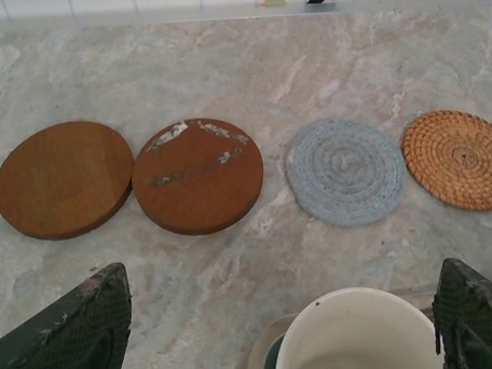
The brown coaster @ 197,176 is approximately 10.7 centimeters in width.
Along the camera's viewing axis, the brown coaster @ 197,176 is 35.1 centimeters out.
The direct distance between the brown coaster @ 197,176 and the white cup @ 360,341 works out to 17.9 centimeters.
